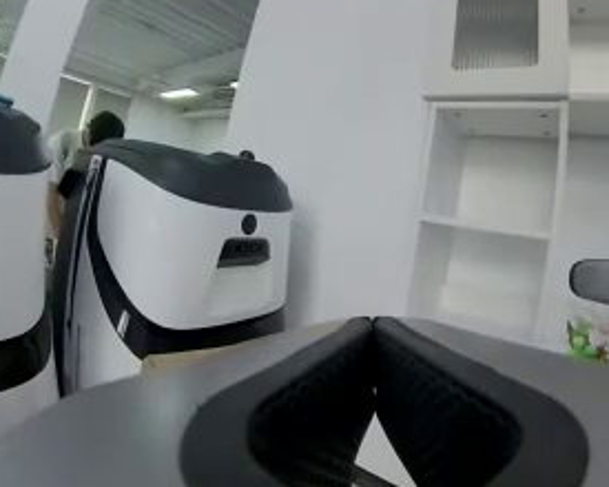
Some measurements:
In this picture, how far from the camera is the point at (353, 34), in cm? 105.2 cm
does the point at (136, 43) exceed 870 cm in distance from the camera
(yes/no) No
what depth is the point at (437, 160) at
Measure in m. 0.670 m
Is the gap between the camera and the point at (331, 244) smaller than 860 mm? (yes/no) No
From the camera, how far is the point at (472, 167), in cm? 79.7 cm
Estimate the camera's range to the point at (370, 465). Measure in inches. 33.2 in
